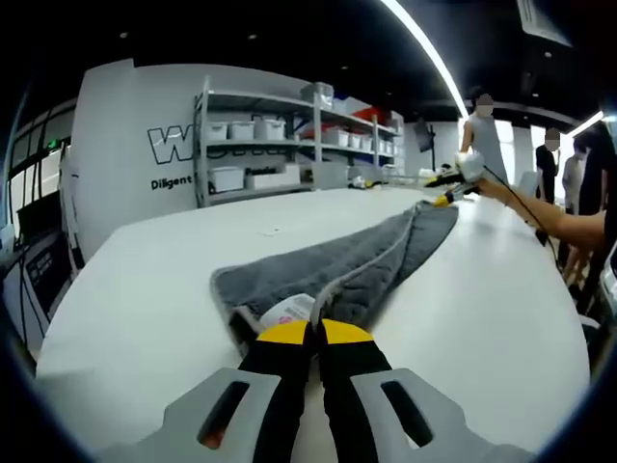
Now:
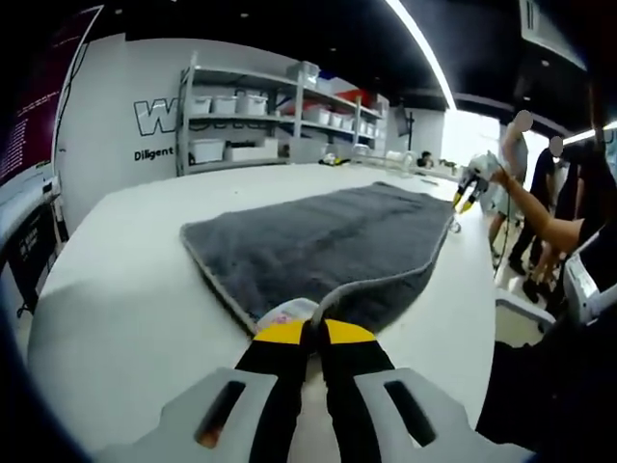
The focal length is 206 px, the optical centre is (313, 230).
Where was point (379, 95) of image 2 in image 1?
[393, 112]
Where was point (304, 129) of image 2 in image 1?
[324, 153]
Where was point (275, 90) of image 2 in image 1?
[291, 113]
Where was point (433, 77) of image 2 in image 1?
[444, 86]
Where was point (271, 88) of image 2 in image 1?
[287, 111]
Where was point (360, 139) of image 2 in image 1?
[380, 158]
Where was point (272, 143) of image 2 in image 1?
[293, 168]
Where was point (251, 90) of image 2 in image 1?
[267, 114]
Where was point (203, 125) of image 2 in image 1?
[222, 153]
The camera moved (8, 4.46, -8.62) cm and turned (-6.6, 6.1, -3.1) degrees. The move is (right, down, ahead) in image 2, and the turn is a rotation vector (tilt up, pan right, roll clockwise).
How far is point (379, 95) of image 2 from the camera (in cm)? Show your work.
Match in image 1: (393, 112)
Lens distortion: too large to triangulate
Estimated depth ~ 441.1 cm
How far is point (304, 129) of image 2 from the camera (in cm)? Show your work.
Match in image 1: (324, 153)
Lens distortion: too large to triangulate
Estimated depth ~ 341.6 cm
